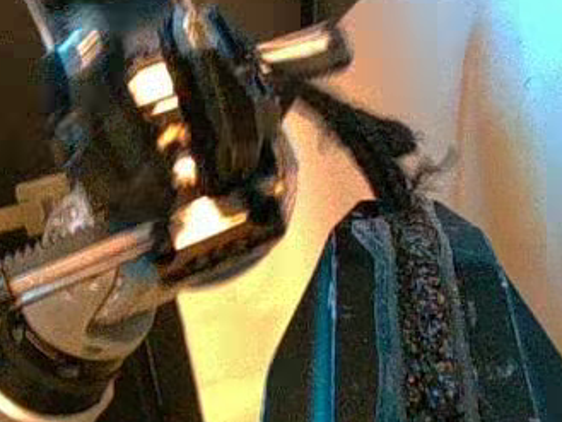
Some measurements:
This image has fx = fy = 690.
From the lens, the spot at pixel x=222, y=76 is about 5.2 in away.
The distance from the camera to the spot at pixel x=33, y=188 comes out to 33.0 in.
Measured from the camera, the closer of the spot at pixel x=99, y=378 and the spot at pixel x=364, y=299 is the spot at pixel x=364, y=299.
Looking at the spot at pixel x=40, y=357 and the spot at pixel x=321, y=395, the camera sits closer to the spot at pixel x=321, y=395.
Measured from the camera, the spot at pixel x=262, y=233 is 6.7 in away.
